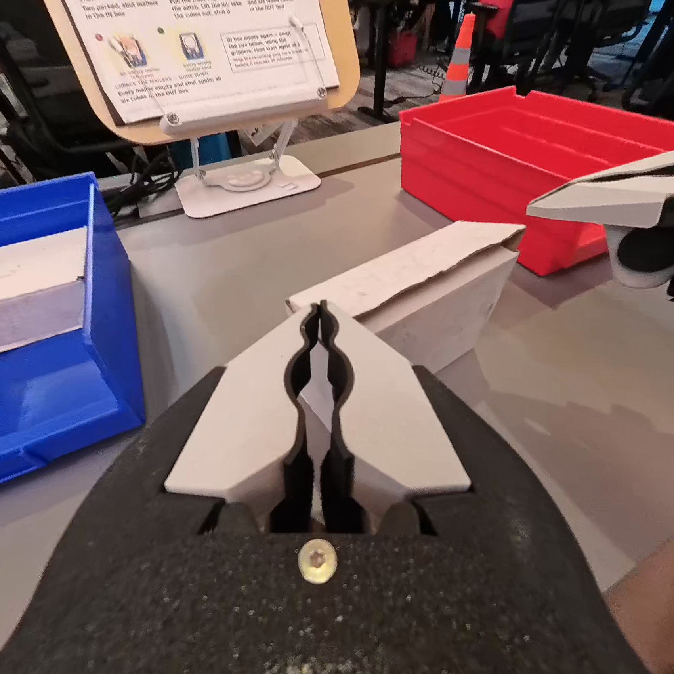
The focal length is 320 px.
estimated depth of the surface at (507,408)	26.0 cm
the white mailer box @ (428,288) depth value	19.4 cm
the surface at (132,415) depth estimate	21.7 cm
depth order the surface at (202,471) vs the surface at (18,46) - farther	the surface at (18,46)
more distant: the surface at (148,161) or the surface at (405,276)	the surface at (148,161)
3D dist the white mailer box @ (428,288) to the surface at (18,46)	176.9 cm
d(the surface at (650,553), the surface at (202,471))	26.8 cm
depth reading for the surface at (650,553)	19.6 cm
